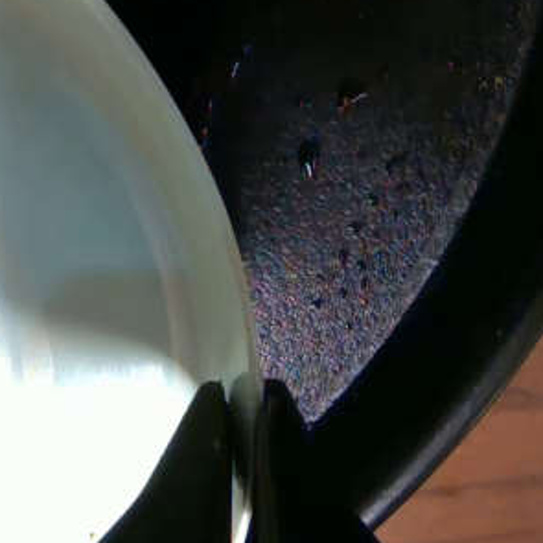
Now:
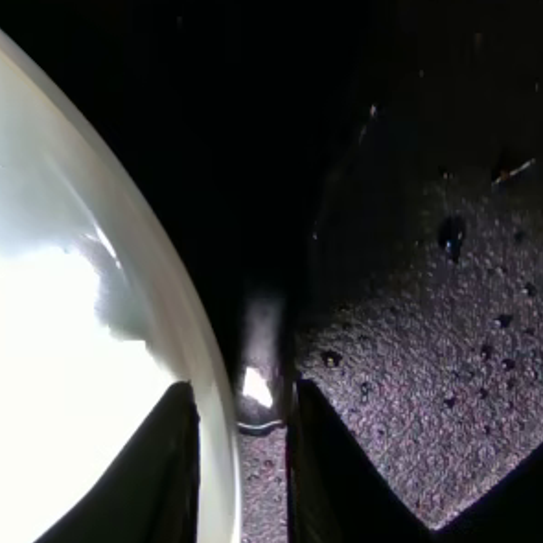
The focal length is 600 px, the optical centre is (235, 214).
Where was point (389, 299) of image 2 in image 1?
[262, 213]
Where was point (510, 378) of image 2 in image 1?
[364, 277]
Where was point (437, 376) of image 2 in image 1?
[306, 280]
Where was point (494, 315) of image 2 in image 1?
[347, 223]
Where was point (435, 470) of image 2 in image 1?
[309, 366]
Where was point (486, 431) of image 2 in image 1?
[348, 326]
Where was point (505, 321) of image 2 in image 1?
[356, 227]
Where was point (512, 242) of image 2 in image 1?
[357, 158]
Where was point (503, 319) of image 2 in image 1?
[355, 226]
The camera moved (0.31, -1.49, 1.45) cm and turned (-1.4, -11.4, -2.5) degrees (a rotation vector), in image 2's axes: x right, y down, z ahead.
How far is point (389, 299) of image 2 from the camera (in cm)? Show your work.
In image 1: (262, 213)
Lens distortion: small
With the camera's turn undone = (262, 213) rotated by (1.4, 11.4, 2.5) degrees = (385, 202)
Shift in y = 202 - 299 = -97 px
Pixels from centre = 202 - 214 = -12 px
Depth = (focal length · move down - pixels from centre · move ahead) / shift = (600 · (-1.49) - (-12) · 1.45) / (-97) = (-894 - (-17.4)) / (-97) = -876.6 / (-97) = 9.0 cm
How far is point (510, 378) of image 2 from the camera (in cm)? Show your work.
In image 1: (364, 277)
Lens distortion: small
With the camera's turn undone = (364, 277) rotated by (1.4, 11.4, 2.5) degrees = (493, 274)
Shift in y = 274 - 378 = -104 px
Pixels from centre = 274 - 214 = 60 px
Depth = (focal length · move down - pixels from centre · move ahead) / shift = (600 · (-1.49) - 60 · 1.45) / (-104) = (-894 - 87) / (-104) = -981 / (-104) = 9.4 cm
